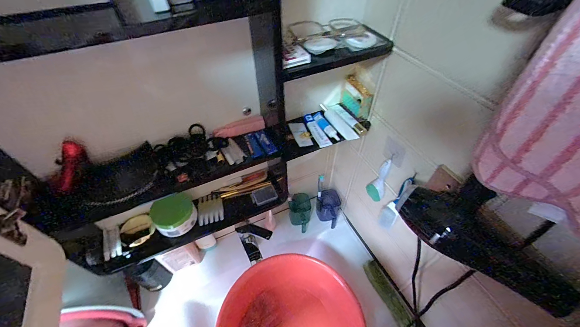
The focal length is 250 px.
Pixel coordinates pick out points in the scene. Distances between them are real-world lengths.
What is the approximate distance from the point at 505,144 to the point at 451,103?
0.163 meters

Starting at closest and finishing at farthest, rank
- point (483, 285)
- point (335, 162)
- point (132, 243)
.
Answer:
point (483, 285), point (132, 243), point (335, 162)

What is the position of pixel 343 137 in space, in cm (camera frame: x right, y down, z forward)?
(12.1, -5.9, 56.7)

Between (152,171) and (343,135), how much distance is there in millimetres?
398

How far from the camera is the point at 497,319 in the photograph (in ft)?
1.569

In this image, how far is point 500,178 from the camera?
0.297 m

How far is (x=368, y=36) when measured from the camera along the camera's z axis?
0.464 m

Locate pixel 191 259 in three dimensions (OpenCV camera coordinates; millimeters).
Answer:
(-304, 294, 776)

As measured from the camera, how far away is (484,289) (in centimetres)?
47.0

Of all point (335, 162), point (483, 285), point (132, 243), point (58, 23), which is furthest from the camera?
point (335, 162)

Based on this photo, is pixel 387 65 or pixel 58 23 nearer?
pixel 58 23

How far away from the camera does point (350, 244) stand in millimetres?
877

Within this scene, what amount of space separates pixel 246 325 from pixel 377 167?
21.89 inches

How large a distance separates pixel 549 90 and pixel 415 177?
0.337 meters

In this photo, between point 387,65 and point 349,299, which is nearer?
point 387,65

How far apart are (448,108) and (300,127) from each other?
0.983 feet

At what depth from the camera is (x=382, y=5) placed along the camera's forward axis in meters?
0.477

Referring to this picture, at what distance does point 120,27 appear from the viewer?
1.066 ft

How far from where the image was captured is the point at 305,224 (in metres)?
0.893

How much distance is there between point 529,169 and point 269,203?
520 millimetres

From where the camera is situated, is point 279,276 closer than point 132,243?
No

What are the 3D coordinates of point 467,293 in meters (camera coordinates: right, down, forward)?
(0.360, 0.263, 0.510)

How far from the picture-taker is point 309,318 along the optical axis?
2.346 ft
